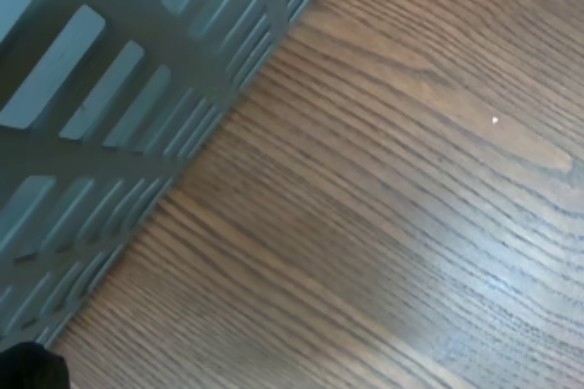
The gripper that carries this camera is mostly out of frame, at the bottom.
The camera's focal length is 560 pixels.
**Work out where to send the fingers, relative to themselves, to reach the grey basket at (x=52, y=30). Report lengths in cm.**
5.2 cm left, 5.0 cm up and 3.9 cm forward to get there.

